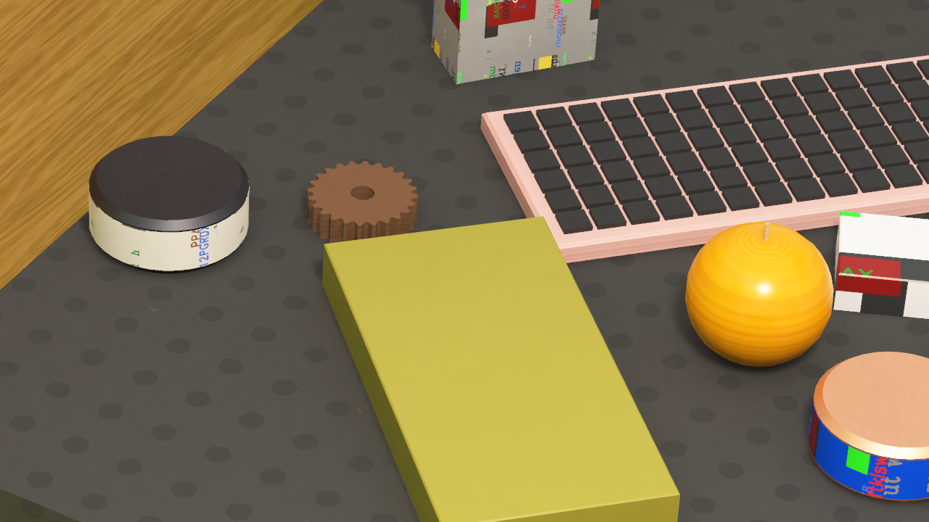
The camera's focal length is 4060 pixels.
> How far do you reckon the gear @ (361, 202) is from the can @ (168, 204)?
They're about 0.11 m apart.
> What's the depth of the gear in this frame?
Its depth is about 2.17 m.
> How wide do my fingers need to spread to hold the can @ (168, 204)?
0.08 m or so.
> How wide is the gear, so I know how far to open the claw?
Approximately 0.06 m.
